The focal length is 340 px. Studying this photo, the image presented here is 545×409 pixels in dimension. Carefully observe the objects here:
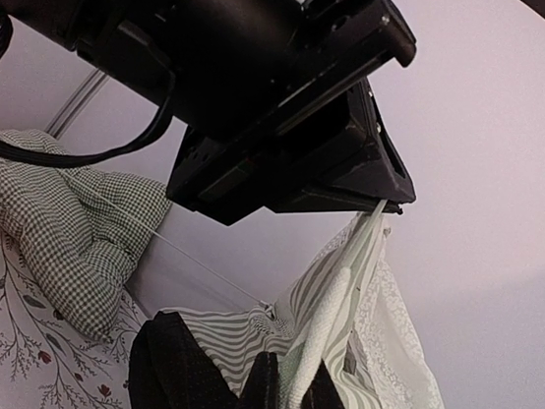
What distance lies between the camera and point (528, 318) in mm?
401

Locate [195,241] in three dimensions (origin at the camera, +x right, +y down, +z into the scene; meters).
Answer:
(-0.126, 0.060, 0.535)

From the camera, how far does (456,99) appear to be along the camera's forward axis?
1.605 ft

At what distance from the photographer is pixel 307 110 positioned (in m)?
0.084

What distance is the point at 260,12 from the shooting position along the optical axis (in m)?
0.076

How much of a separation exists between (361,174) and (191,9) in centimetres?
6.8

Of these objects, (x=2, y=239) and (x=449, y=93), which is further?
(x=449, y=93)

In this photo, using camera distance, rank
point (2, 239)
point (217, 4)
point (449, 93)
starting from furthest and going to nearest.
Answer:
point (449, 93)
point (2, 239)
point (217, 4)

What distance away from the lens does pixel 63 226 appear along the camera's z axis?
0.417m

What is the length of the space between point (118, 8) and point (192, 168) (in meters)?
0.060

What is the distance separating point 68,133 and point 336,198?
0.746 meters

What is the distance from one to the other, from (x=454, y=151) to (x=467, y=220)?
11.2 cm

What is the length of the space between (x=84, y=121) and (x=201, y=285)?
0.454 m

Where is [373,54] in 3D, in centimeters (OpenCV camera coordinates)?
(2.3, -3.5, 7.0)

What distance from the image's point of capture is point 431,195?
0.473m

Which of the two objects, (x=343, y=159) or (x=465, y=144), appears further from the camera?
(x=465, y=144)

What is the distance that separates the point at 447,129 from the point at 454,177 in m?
0.082

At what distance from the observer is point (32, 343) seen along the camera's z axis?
0.264m

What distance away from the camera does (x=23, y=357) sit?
0.787 ft

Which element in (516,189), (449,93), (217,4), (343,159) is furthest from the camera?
(449,93)

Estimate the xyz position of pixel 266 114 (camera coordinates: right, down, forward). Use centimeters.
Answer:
(-0.2, -2.4, 8.7)

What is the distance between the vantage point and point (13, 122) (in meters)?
0.554
